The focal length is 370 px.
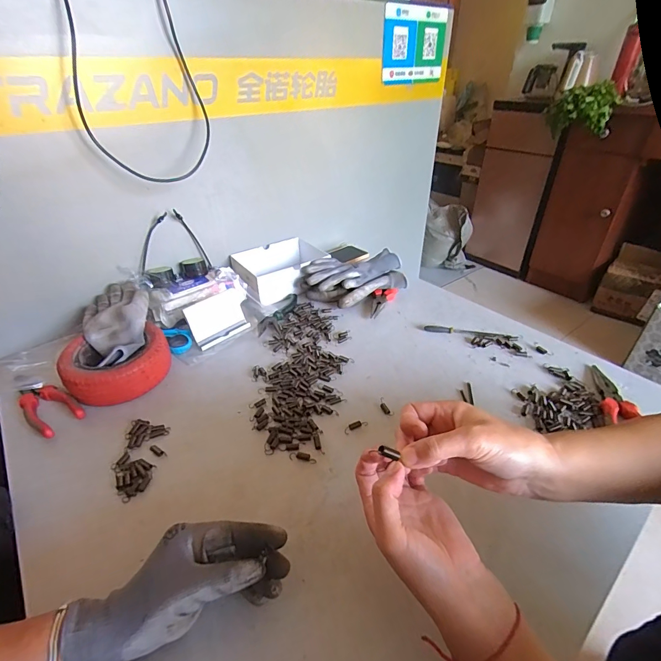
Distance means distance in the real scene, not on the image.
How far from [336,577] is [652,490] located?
0.292 meters

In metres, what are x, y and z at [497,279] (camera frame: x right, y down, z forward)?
(0.775, -0.237, 1.733)

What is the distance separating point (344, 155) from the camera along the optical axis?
921 millimetres

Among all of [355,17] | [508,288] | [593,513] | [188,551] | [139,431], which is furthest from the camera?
[508,288]

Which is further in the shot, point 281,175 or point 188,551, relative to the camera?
point 281,175

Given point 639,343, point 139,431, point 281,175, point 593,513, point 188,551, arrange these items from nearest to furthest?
point 188,551, point 593,513, point 139,431, point 281,175, point 639,343

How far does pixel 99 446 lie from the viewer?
1.620ft

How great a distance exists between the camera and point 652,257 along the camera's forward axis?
134.4 cm

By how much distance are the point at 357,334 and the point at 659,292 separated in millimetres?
1233

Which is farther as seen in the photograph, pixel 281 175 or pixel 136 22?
pixel 281 175

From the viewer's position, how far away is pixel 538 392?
55.5 centimetres

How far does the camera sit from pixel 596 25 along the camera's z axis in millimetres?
1216

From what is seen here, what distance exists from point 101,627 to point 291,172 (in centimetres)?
86.1

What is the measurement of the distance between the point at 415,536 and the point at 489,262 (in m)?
1.762

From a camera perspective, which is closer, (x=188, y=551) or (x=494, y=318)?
(x=188, y=551)

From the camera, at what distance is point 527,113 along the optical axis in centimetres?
144.3

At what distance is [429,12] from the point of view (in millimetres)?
798

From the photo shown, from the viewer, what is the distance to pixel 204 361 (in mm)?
641

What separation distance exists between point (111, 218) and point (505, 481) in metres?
0.684

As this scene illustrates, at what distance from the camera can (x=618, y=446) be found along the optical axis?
1.008 ft

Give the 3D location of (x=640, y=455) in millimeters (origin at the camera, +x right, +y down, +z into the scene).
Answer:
(253, 102, 305)

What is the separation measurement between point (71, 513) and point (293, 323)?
0.431 metres

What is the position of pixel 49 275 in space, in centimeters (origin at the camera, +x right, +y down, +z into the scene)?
(-46.5, -9.1, 61.8)
